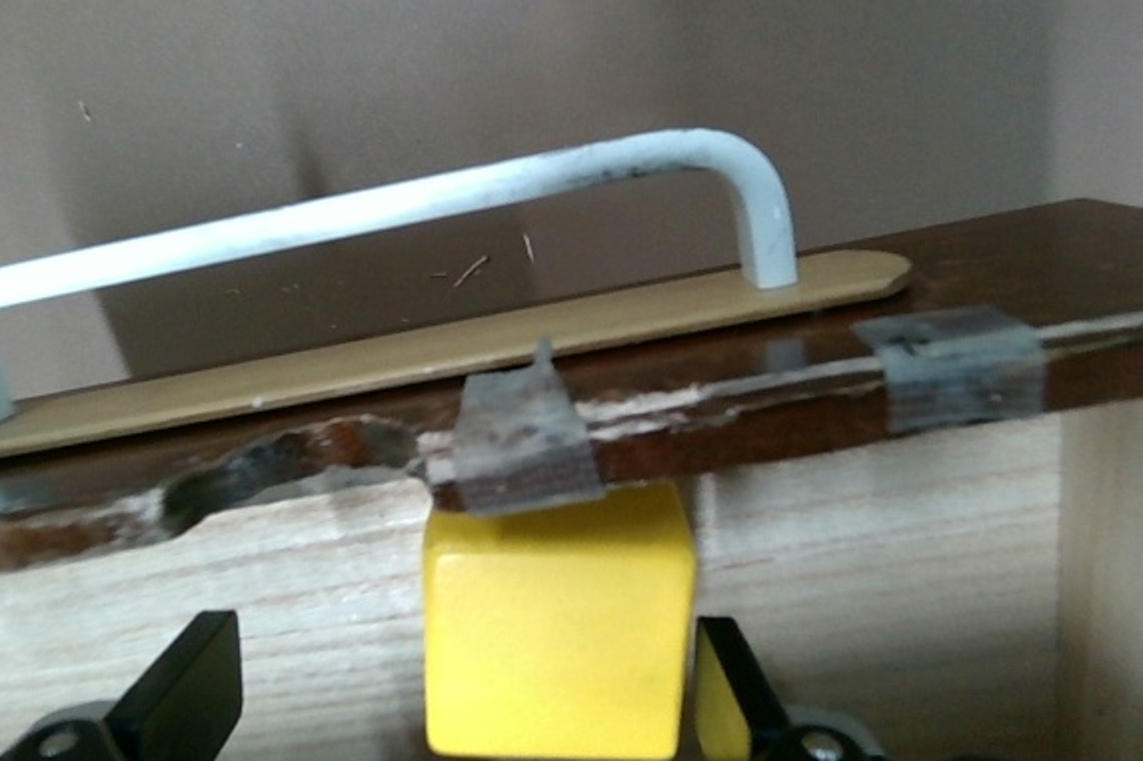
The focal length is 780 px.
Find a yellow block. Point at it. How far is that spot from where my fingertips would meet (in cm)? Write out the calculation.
Where the fingertips would meet: pixel (475, 634), depth ≈ 16.4 cm
Yellow block: pixel (554, 608), depth ≈ 13.5 cm
Forward = object depth - fingertip depth = 13.5 - 16.4 = -2.9 cm
Right of the fingertips ≈ 1.6 cm
Down from the fingertips ≈ -1.5 cm
Total distance = sqrt(forward^2 + right^2 + down^2) = sqrt((-2.9)^2 + 1.6^2 + (-1.5)^2) = 3.6 cm
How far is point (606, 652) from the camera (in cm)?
13.8
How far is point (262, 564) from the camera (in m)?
0.196
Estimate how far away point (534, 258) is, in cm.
28.9
